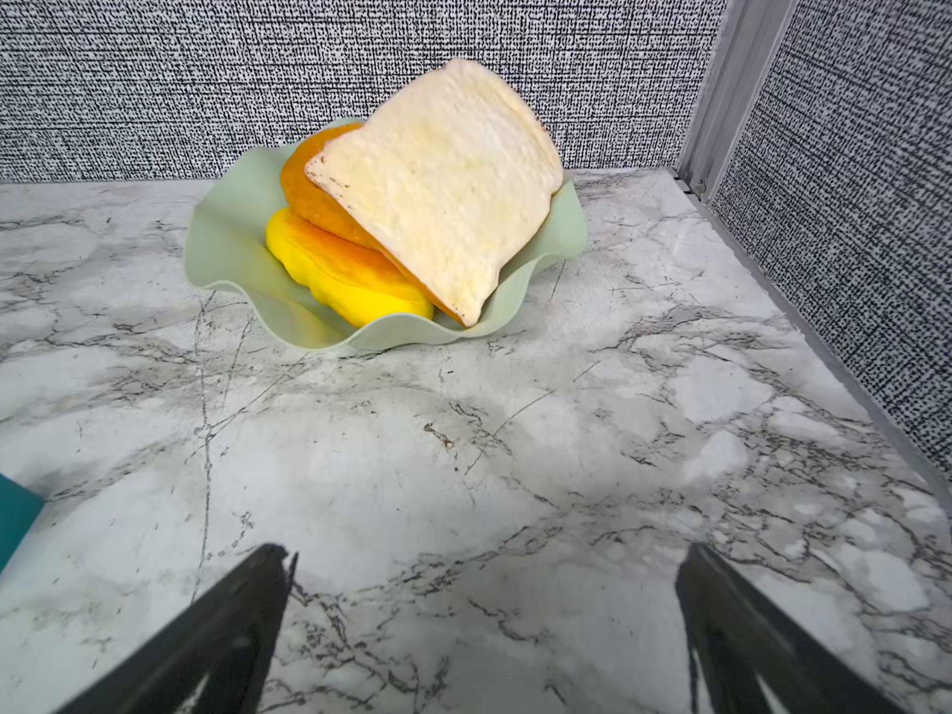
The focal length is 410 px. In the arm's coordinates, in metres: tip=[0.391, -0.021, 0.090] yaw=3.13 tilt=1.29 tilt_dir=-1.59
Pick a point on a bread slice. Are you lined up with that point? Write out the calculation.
Bread slice: pixel (445, 178)
Where the gripper would land if lowered vertically: (485, 657)
Offset right in the image ≈ -0.022 m
Offset up in the image ≈ 0.169 m
Image right, in the arm's axes = (cos(yaw), sin(yaw)) = (cos(3.13), sin(3.13)) = (-1.000, 0.012)
Image up, in the arm's axes = (-sin(yaw), cos(yaw)) = (-0.012, -1.000)
Move = offset right · image right + offset up · image up = -0.022 · (-1.000, 0.012) + 0.169 · (-0.012, -1.000) = (0.020, -0.169) m
Goal = tip + move = (0.391, -0.021) + (0.020, -0.169) = (0.411, -0.190) m
Length of the move = √(0.020² + (-0.169)²) = 0.170 m
Lined up (within 0.02 m)? 0.170 ≥ 0.02, so no
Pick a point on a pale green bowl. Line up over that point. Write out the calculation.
Pale green bowl: pixel (219, 242)
Where the gripper would land if lowered vertically: (485, 657)
Offset right in the image ≈ -0.145 m
Offset up in the image ≈ 0.159 m
Image right, in the arm's axes = (cos(yaw), sin(yaw)) = (cos(3.13), sin(3.13)) = (-1.000, 0.012)
Image up, in the arm's axes = (-sin(yaw), cos(yaw)) = (-0.012, -1.000)
Move = offset right · image right + offset up · image up = -0.145 · (-1.000, 0.012) + 0.159 · (-0.012, -1.000) = (0.143, -0.161) m
Goal = tip + move = (0.391, -0.021) + (0.143, -0.161) = (0.534, -0.182) m
Length of the move = √(0.143² + (-0.161)²) = 0.215 m
Already lined up (within 0.02 m)? 0.215 ≥ 0.02, so no
